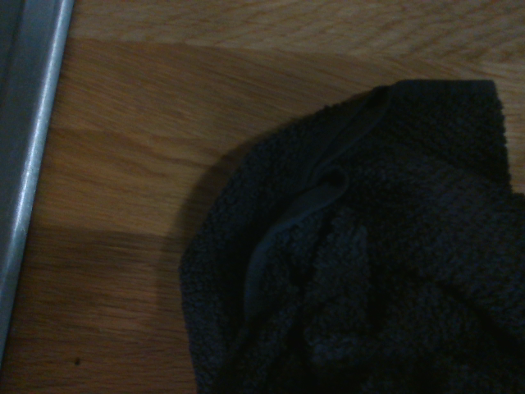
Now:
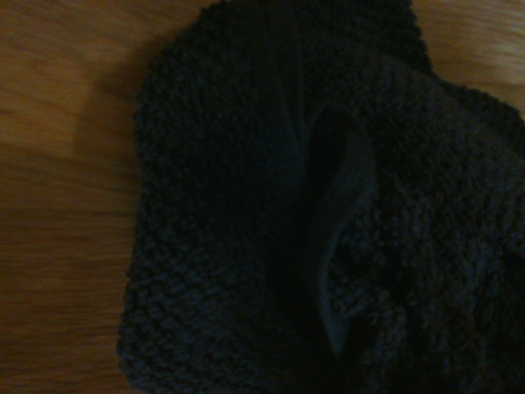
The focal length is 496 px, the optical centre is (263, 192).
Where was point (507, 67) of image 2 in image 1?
out of view
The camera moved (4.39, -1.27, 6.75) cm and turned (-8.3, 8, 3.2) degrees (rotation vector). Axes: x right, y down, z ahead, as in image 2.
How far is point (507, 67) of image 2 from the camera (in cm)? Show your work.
In image 1: out of view, so can't triangulate
Depth by eye ≈ 18.8 cm
